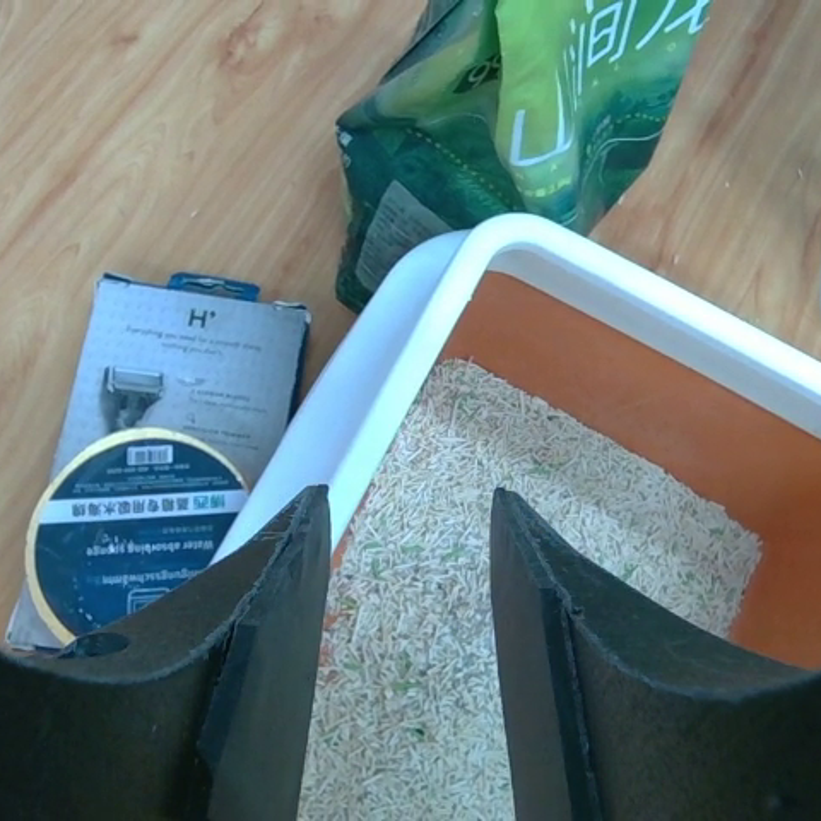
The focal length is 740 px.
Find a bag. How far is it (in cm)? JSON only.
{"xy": [510, 118], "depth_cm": 26.0}
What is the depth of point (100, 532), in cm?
32.3
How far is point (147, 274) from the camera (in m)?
0.433
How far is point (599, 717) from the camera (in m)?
0.065
